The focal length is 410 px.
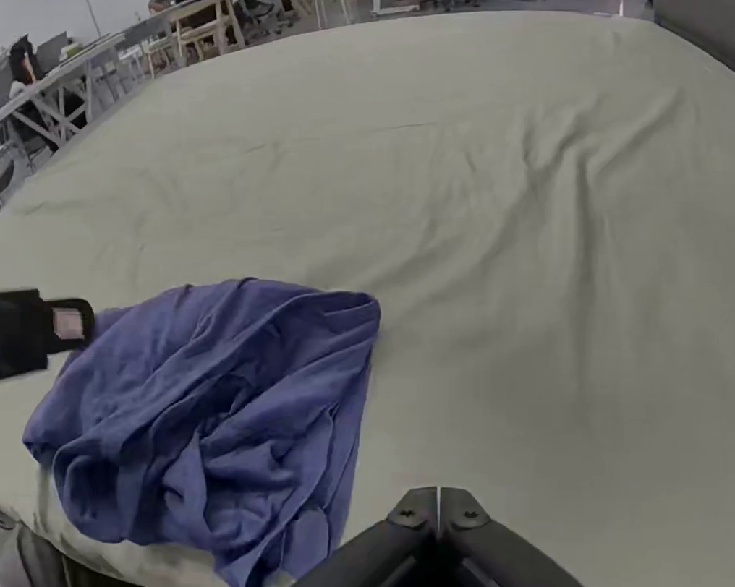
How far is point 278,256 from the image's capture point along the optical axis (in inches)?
15.56

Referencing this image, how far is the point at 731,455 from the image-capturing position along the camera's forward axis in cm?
17.3

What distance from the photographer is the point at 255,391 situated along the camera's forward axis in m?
0.278

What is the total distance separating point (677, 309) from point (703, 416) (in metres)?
0.094

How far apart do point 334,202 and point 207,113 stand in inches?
22.01

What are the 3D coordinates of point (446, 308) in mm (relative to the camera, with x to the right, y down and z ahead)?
(60, 11, 306)

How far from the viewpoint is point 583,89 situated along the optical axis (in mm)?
547

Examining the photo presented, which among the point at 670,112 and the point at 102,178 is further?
the point at 102,178

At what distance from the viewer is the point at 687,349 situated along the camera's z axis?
9.12 inches

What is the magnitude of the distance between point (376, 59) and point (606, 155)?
1.942 feet

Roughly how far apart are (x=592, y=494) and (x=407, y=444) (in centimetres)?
11.6

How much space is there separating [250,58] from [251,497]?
126.9 centimetres

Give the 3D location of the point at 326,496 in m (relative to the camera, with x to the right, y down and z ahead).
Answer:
(-0.028, 0.123, 0.232)

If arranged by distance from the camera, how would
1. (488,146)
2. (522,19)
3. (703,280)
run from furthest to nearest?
(522,19) > (488,146) > (703,280)

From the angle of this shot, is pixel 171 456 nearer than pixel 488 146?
Yes

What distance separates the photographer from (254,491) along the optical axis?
0.785 feet

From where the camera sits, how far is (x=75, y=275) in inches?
19.03

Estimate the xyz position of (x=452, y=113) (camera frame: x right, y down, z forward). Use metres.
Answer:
(0.113, -0.258, 0.541)

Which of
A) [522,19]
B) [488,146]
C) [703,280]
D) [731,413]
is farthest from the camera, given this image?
[522,19]

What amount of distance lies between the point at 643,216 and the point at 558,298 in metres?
0.148

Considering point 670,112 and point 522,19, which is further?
point 522,19

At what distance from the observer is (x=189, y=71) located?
1.298 m

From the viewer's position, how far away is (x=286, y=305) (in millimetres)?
294
